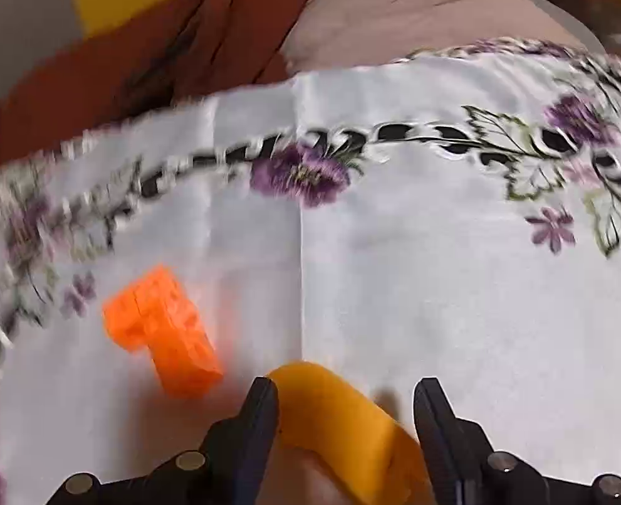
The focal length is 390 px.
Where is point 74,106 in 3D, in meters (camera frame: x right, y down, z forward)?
(-0.362, -0.227, 0.476)

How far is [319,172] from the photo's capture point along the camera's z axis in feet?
0.74

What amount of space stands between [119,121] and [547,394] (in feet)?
1.80

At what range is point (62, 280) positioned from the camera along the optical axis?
210 millimetres

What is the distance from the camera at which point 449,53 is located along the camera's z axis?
354 mm

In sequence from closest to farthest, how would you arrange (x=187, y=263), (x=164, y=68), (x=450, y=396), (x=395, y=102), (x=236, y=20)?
(x=450, y=396), (x=187, y=263), (x=395, y=102), (x=236, y=20), (x=164, y=68)

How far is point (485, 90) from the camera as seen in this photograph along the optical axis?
25.8 centimetres

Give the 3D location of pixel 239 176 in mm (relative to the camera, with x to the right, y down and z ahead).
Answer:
(-44, -47, 235)

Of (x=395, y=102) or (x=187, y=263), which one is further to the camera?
(x=395, y=102)

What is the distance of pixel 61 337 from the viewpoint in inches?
7.24

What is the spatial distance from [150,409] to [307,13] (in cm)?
51.0

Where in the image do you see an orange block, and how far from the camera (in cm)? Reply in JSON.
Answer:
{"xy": [166, 330], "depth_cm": 15.5}

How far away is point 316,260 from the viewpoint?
0.613ft

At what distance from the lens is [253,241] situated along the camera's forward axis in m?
0.20

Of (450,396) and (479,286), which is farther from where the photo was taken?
(479,286)

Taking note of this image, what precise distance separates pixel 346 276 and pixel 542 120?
0.626ft

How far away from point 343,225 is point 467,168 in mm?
84

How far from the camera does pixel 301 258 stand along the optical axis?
0.19 m
